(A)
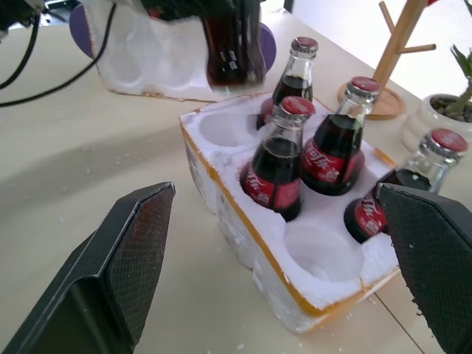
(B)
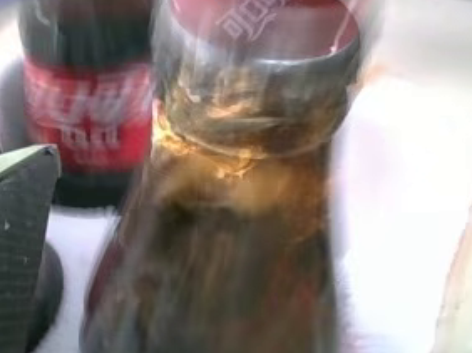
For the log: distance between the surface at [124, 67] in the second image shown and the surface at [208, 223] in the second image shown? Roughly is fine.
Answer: about 5 in
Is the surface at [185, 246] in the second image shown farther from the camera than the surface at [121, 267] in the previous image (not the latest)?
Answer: yes
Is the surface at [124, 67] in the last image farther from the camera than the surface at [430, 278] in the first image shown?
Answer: yes
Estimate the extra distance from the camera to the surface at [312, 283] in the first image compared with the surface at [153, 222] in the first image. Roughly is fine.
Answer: about 5 in
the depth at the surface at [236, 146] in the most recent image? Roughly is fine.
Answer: about 4 in
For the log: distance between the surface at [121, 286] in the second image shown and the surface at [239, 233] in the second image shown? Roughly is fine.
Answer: about 1 in
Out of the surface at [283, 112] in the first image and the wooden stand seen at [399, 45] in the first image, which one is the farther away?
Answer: the wooden stand seen at [399, 45] in the first image
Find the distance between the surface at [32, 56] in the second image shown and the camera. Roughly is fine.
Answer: about 9 in
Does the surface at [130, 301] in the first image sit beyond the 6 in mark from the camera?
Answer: no
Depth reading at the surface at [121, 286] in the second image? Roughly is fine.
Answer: about 5 in
